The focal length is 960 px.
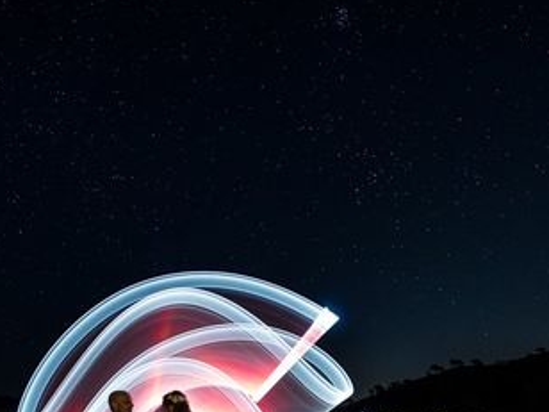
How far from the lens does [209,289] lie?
10.5 m

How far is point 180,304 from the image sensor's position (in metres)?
10.5

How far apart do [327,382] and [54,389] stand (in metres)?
2.92

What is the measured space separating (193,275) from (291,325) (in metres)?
1.25

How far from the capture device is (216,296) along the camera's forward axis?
10.1m

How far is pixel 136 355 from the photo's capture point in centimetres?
1031

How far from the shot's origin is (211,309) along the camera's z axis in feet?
33.8

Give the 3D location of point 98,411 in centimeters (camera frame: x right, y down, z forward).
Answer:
(-181, 212, 975)

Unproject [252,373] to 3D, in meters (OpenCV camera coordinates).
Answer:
(-0.24, 1.80, 10.27)

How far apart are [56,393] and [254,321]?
2.22m

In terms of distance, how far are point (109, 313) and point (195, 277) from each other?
103 centimetres

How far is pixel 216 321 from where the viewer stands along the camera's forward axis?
34.0 feet

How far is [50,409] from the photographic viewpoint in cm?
985

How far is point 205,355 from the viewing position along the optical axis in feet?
34.5

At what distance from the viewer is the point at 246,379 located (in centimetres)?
1022

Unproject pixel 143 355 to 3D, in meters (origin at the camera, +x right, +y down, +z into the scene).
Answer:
(-1.36, 1.57, 9.88)

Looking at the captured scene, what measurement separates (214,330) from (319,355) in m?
1.11
